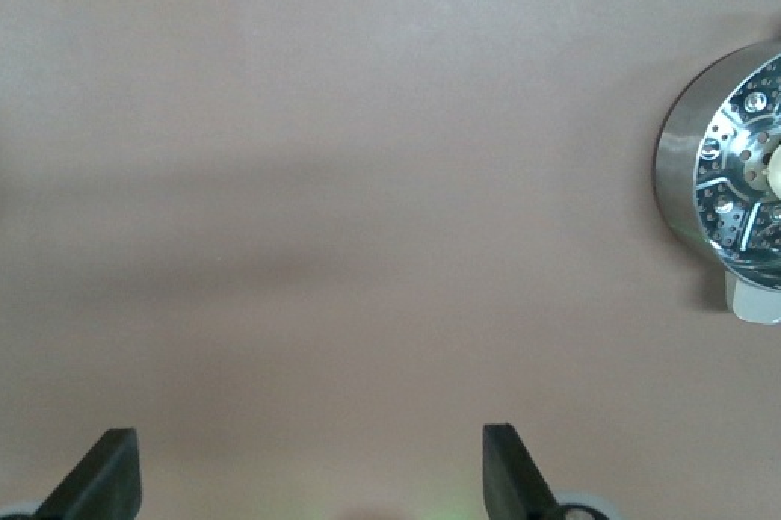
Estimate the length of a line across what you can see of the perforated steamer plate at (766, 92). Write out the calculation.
Real size ≈ 26.3 cm
Edges: (743, 50), (743, 316)
Size in pixels = 316 − 50 = 266 px
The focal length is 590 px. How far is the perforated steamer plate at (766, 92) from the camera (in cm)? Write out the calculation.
Distance from the camera = focal length × real size / size in pixels = 590 × 26.3 / 266 = 58.3 cm
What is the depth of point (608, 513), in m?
0.70
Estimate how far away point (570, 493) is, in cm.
69.8
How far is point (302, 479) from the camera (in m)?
0.70
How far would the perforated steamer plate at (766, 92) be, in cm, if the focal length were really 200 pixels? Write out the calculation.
Distance from the camera = focal length × real size / size in pixels = 200 × 26.3 / 266 = 19.8 cm
